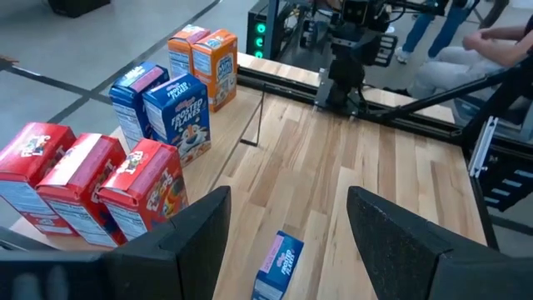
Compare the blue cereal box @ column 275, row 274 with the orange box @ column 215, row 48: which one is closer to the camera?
the blue cereal box

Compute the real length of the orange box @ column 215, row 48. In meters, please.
about 0.134 m

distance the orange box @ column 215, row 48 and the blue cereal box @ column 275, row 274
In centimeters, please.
about 34.3 cm

